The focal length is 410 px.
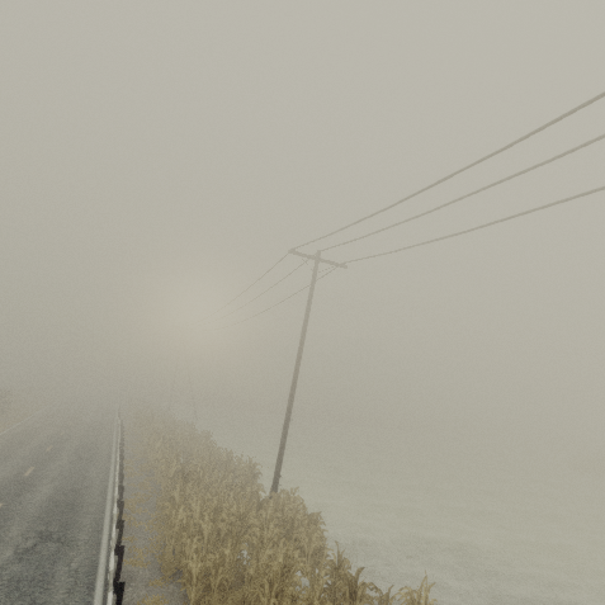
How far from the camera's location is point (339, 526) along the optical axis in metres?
17.9

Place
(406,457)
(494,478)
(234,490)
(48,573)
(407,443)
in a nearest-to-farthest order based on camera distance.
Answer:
1. (48,573)
2. (234,490)
3. (494,478)
4. (406,457)
5. (407,443)

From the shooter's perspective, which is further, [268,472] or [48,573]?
[268,472]

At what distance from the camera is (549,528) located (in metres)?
22.7

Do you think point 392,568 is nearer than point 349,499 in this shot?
Yes

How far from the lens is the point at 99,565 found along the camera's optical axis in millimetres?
10678

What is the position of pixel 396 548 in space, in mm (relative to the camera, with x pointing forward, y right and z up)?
(15985, 3855, -10283)

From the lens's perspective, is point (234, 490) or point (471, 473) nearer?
point (234, 490)

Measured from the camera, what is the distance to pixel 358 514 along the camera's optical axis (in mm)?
20416

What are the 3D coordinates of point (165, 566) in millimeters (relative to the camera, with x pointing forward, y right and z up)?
(10650, -3822, -7441)

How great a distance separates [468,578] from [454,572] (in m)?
0.54

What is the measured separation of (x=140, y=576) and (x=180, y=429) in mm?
27402

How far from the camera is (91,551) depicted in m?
11.4

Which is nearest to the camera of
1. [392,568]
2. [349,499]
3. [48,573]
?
[48,573]

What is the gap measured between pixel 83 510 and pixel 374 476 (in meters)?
23.2

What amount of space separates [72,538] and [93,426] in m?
24.9

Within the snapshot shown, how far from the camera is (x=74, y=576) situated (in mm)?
9863

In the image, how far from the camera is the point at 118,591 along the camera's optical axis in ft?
27.7

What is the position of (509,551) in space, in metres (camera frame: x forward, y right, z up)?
(17.61, 9.32, -11.39)

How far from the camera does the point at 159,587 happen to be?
1016cm
